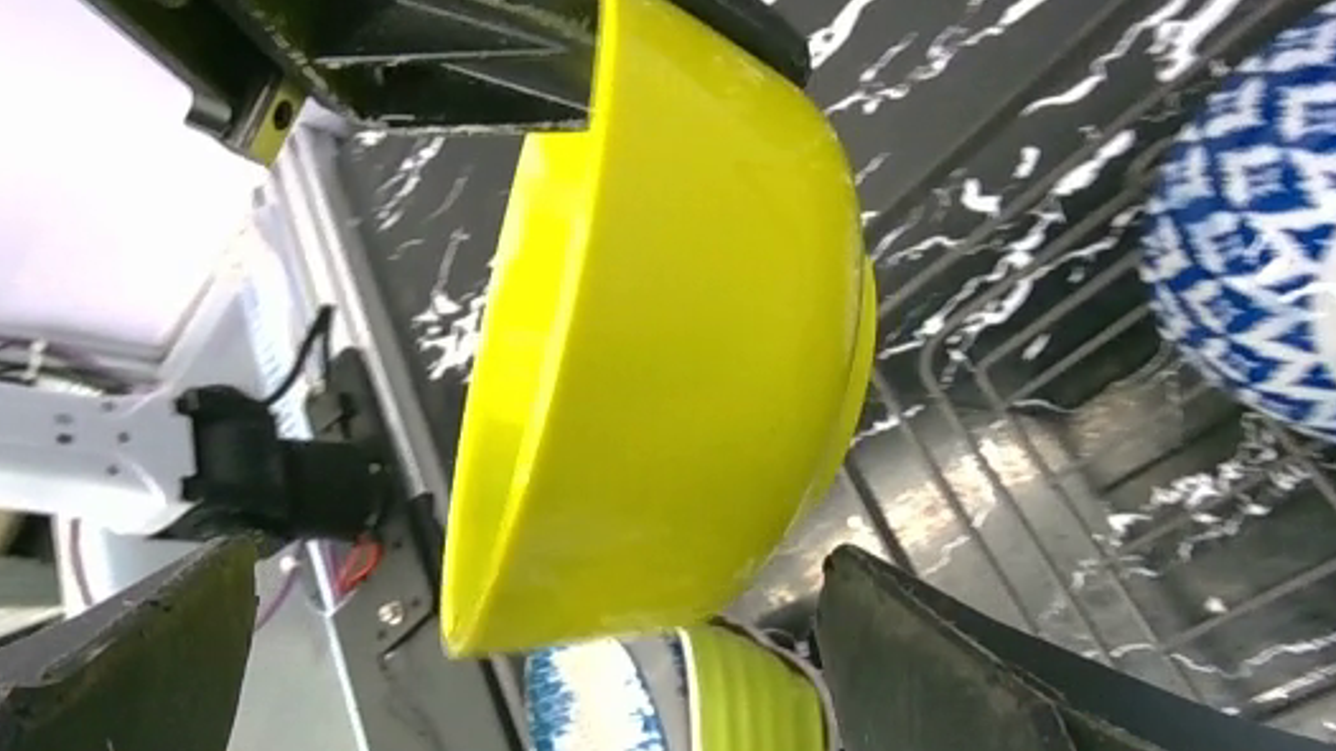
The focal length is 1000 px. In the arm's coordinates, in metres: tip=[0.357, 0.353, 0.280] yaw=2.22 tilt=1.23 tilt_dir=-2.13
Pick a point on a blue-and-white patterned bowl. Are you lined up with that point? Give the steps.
Blue-and-white patterned bowl: at (1245, 250)
Spot straight below the gripper: (1104, 601)
Gap right in the image ≈ 0.071 m
Gap up in the image ≈ 0.073 m
Image right, in the arm's axes = (cos(yaw), sin(yaw)) = (cos(2.22), sin(2.22)) = (-0.605, 0.797)
Image up, in the arm's axes = (-sin(yaw), cos(yaw)) = (-0.797, -0.605)
Move = gap right × image right + gap up × image up = 0.071 × (-0.605, 0.797) + 0.073 × (-0.797, -0.605) = (-0.101, 0.012) m
Target = tip + move = (0.357, 0.353) + (-0.101, 0.012) = (0.256, 0.365) m
Length of the move = √((-0.101)² + 0.012²) = 0.102 m
Lined up (within 0.02 m)? 0.102 ≥ 0.02, so no
